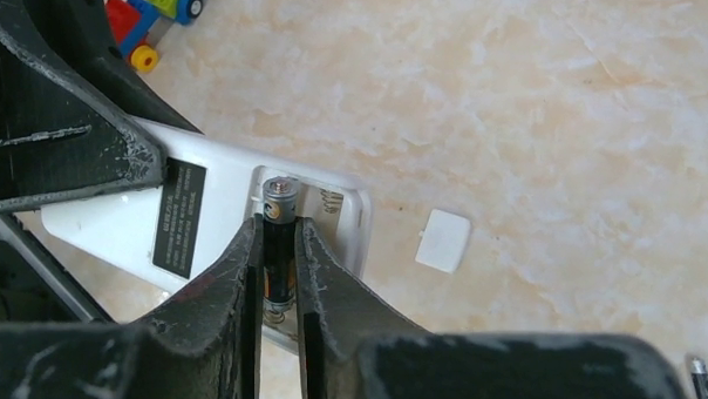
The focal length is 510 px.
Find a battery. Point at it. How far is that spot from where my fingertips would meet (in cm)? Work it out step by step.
Where the fingertips would meet: at (280, 227), depth ≈ 14.9 cm
Battery: at (281, 188), depth ≈ 13.8 cm
Forward = object depth − fingertip depth = 13.8 − 14.9 = -1.1 cm
Right of the fingertips ≈ 0.1 cm
Down from the fingertips ≈ -1.2 cm
Total distance = √(forward² + right² + down²) = √((-1.1)² + 0.1² + (-1.2)²) = 1.6 cm
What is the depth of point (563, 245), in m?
0.411
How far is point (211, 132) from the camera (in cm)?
52.4
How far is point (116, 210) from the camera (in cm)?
17.6
